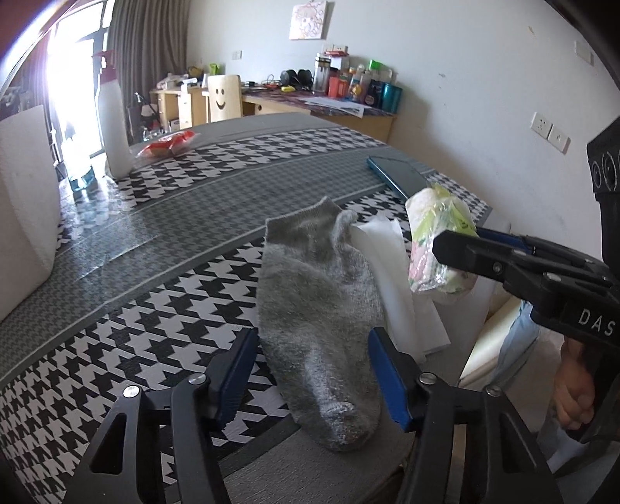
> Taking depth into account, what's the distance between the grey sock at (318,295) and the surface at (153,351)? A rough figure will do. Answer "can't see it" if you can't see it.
About 11 centimetres, straight-line.
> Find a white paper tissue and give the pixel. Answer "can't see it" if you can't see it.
(391,279)
